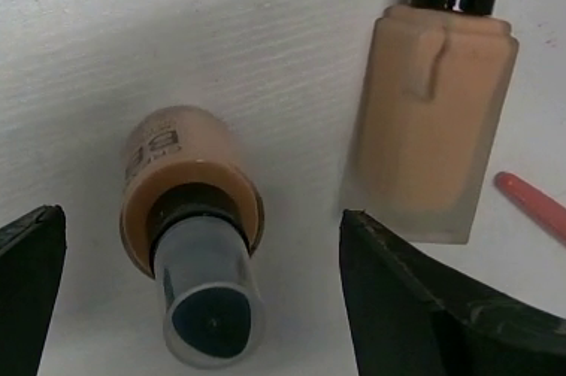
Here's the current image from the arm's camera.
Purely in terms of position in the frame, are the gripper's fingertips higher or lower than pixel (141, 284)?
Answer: higher
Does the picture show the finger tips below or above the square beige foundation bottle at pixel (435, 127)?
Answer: below
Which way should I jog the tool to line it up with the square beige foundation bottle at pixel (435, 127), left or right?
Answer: right
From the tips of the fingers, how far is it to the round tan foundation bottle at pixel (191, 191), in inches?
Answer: 0.6
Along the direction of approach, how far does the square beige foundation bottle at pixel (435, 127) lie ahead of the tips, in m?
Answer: 0.033
